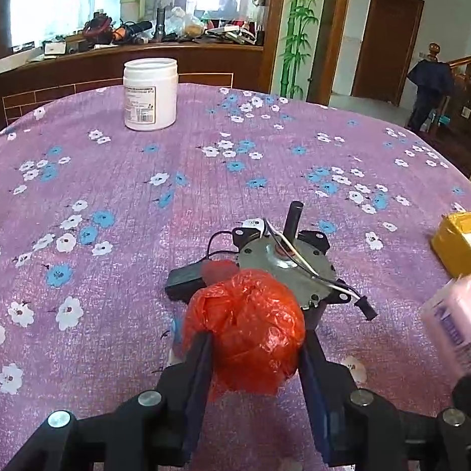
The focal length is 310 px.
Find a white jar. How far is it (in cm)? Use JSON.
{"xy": [149, 79], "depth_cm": 38.0}
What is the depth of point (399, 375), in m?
0.183
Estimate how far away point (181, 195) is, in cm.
30.6
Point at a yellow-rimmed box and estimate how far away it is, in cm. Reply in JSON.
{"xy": [451, 244], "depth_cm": 26.4}
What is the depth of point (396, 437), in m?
0.060
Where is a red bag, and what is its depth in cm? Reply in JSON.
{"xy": [255, 319], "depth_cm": 11.0}
